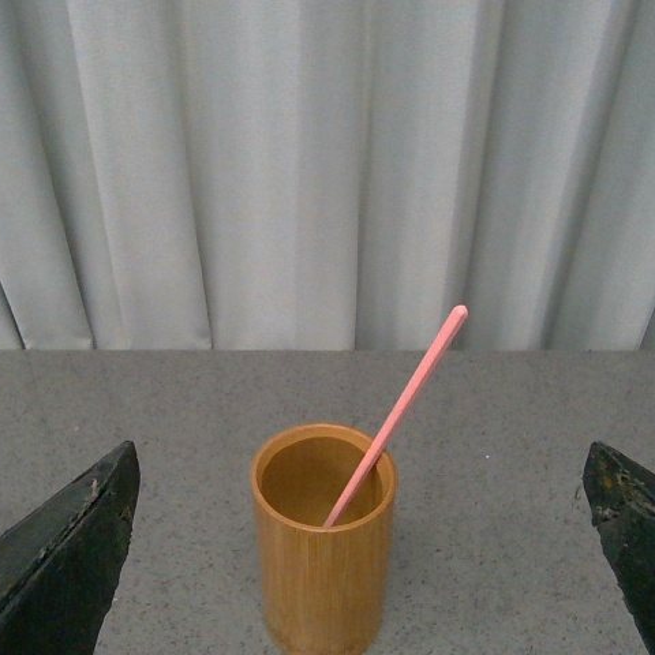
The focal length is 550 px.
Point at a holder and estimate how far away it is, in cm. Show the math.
Location: (325, 580)
Edge pixels: (258, 539), (390, 539)
Span in the image = 390 - 258 = 132 px
Physical span ≈ 7.2 cm
Depth = focal length · physical span / span in the image = 550 · 7.2 / 132 = 30.0 cm
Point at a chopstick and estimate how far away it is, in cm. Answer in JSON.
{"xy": [395, 416], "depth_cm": 30.3}
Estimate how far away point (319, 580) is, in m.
0.287
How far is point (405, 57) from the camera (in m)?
0.509
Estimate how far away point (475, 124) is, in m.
0.526
